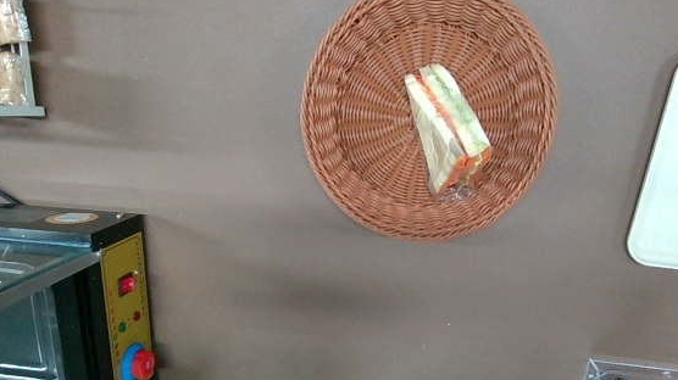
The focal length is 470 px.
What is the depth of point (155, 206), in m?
0.65
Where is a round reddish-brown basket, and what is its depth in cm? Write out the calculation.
Pixel: (415, 22)
Edges: (301, 108), (556, 108)
Span in pixels = 556 - 301 = 255 px
Actual span ≈ 29.1 cm
Depth = focal length × actual span / span in pixels = 470 × 29.1 / 255 = 53.6 cm
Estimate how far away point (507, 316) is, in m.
0.65
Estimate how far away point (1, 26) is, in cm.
56.4
